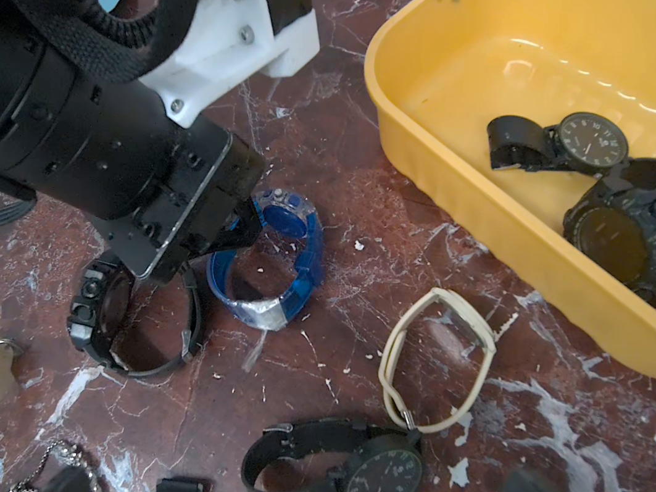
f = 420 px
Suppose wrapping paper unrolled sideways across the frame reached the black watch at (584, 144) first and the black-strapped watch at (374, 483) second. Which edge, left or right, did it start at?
right
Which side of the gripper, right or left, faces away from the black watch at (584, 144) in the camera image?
left
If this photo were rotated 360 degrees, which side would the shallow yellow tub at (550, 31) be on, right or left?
right
